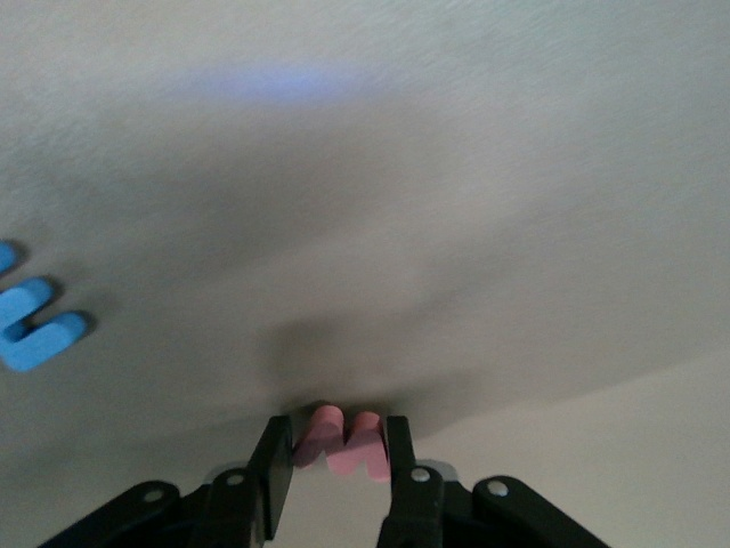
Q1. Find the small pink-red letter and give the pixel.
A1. (x=339, y=440)

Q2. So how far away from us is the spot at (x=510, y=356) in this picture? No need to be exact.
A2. Estimated at 16 centimeters.

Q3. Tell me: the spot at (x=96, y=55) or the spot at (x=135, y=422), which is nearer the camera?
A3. The spot at (x=96, y=55), it seems.

